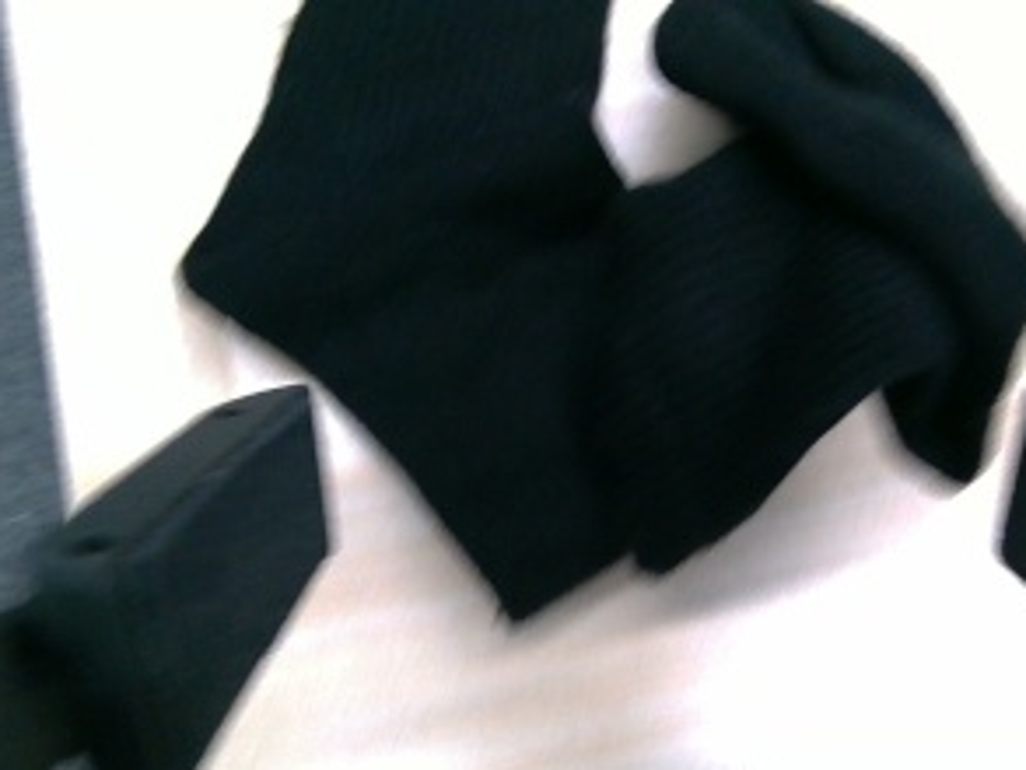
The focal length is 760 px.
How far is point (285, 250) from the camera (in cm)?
16.8
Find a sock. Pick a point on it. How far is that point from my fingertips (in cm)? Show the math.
Where the fingertips would meet: at (680, 434), depth ≈ 11.2 cm
Sock: at (397, 250), depth ≈ 17.0 cm
Forward = object depth - fingertip depth = 17.0 - 11.2 = 5.8 cm
Right of the fingertips ≈ -5.8 cm
Down from the fingertips ≈ -4.0 cm
Straight-line distance = √(forward² + right² + down²) = √(5.8² + (-5.8)² + (-4.0)²) = 9.1 cm
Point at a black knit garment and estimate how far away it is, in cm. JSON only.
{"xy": [593, 344], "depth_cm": 16.9}
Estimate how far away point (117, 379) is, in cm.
16.2
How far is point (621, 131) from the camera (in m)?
0.181
